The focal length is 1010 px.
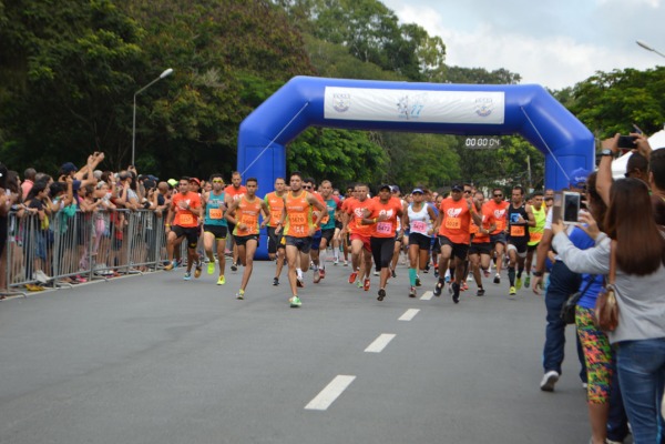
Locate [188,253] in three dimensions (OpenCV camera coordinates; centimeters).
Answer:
(-258, 57, 1811)

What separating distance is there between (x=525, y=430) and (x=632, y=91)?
160ft

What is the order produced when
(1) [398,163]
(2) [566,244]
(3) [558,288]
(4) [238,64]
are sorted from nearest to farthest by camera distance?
(2) [566,244]
(3) [558,288]
(4) [238,64]
(1) [398,163]

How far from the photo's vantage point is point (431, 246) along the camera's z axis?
22.5 m

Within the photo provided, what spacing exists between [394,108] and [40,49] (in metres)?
14.8

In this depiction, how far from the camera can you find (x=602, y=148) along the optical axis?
5.92 meters

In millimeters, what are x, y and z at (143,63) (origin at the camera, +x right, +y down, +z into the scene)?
(-7901, -6603, 42094)

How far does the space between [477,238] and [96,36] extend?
23.1 m

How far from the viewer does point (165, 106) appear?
42.7 meters

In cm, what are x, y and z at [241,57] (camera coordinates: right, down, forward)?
(-477, -859, 5256)

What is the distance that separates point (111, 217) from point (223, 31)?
120 ft

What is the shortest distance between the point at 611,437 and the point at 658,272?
174 centimetres

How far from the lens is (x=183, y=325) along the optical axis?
11336 millimetres

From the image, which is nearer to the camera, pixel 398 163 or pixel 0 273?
pixel 0 273

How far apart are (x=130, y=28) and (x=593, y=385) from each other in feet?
117

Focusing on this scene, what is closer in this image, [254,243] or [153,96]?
[254,243]

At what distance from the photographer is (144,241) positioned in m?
19.9

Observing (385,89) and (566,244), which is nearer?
(566,244)

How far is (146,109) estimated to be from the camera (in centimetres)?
4250

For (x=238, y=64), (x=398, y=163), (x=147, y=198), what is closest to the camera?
(x=147, y=198)

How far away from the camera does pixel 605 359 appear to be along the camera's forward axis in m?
5.75

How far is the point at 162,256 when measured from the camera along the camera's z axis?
2127 centimetres

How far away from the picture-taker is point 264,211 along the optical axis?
1619 centimetres
